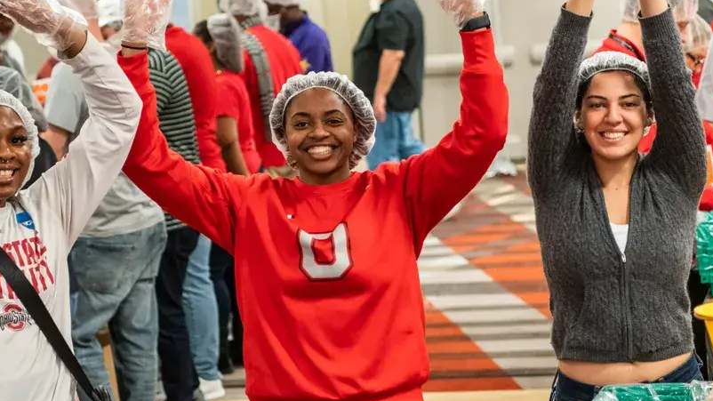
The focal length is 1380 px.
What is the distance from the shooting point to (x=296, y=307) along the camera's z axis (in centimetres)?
267

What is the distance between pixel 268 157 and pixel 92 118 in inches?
174

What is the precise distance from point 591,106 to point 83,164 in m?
1.08

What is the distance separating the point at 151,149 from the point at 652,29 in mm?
1055

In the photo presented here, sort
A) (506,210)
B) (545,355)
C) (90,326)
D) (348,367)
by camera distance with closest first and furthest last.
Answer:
(348,367) → (90,326) → (545,355) → (506,210)

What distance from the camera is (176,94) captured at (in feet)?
17.7

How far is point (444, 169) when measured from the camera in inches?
108

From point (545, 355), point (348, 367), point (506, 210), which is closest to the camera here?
point (348, 367)

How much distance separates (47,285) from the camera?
284cm

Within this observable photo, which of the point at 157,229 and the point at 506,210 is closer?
the point at 157,229

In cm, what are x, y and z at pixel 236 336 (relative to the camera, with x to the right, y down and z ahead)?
(-61, 69, 705)

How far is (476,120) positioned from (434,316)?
518 centimetres

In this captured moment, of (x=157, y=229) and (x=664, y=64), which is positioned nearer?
(x=664, y=64)

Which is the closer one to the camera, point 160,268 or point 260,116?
point 160,268

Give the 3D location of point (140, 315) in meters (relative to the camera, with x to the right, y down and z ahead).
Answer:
(-0.83, 0.44, 5.35)

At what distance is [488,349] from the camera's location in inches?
273

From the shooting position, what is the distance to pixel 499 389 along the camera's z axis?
6.22 m

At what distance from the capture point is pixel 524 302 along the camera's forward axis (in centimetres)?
794

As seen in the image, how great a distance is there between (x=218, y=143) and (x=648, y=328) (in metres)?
3.64

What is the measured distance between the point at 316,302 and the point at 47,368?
58 centimetres

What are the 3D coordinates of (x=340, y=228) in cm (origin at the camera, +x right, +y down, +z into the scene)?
(-3, 5, 271)

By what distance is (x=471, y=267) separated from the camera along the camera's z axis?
9.13 m

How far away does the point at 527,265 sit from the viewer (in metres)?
9.02
